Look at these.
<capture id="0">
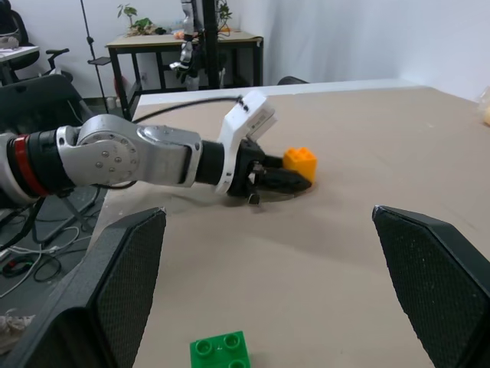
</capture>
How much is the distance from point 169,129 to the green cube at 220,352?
0.216 m
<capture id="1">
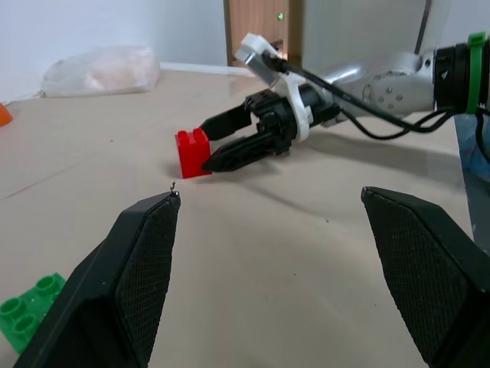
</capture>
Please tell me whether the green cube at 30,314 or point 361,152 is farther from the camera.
point 361,152
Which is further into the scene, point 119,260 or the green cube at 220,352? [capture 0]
the green cube at 220,352
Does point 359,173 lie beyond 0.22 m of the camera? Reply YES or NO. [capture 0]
YES
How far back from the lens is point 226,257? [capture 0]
0.276 m
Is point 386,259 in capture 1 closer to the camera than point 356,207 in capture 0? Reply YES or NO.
YES
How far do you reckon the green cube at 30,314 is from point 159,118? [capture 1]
0.371 m
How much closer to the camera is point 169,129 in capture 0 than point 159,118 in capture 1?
0.160 m
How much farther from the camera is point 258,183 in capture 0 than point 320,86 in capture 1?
0.061 m
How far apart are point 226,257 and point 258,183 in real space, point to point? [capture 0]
0.103 m
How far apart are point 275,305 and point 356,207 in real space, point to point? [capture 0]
0.165 m
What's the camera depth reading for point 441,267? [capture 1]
0.063 m
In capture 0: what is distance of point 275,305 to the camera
0.230 m
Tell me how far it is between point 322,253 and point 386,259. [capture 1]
0.129 m
